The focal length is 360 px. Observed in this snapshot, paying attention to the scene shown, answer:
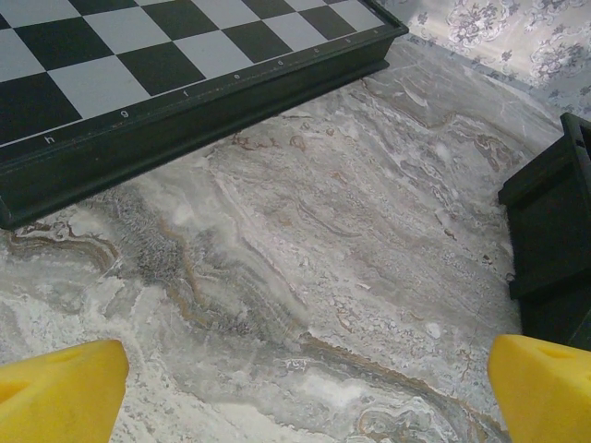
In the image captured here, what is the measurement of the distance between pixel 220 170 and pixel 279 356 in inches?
5.12

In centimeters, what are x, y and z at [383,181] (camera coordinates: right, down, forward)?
(6.7, -3.3, 29.2)

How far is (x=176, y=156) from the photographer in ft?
0.805

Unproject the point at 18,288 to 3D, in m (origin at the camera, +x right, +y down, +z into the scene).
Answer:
(-0.142, 0.033, 0.180)

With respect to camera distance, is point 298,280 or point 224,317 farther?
point 298,280

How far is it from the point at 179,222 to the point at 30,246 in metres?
0.078

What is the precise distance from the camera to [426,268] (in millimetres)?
260

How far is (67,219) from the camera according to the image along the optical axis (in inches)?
8.07

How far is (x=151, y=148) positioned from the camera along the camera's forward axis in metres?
0.228

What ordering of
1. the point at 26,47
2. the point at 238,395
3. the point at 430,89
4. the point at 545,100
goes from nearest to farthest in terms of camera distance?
the point at 238,395 → the point at 26,47 → the point at 430,89 → the point at 545,100

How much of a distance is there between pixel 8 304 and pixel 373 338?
196mm

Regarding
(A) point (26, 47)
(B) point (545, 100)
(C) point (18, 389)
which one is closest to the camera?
(C) point (18, 389)

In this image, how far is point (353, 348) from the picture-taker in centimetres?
21.5

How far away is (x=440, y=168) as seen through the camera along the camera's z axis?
1.052 feet

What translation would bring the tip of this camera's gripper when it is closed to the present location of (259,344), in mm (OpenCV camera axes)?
(-24, 33, 108)

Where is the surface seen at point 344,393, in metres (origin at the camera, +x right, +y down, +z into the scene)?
(0.025, 0.095, 0.200)

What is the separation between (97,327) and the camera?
0.182 meters

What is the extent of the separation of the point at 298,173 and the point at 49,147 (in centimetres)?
15.5

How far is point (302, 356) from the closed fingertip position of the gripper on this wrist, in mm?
118

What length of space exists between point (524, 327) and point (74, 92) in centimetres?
32.5

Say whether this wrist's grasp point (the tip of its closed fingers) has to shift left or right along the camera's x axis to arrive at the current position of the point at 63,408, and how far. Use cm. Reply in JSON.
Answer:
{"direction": "left", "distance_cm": 4.8}

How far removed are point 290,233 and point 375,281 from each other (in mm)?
65

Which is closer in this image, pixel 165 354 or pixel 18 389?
pixel 18 389

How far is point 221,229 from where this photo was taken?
0.754 feet

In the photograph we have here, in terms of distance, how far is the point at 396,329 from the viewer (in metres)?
0.229

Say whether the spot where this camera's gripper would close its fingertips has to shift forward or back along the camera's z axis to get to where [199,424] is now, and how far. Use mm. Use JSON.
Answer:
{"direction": "forward", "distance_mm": 81}

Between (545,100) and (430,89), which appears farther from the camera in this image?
(545,100)
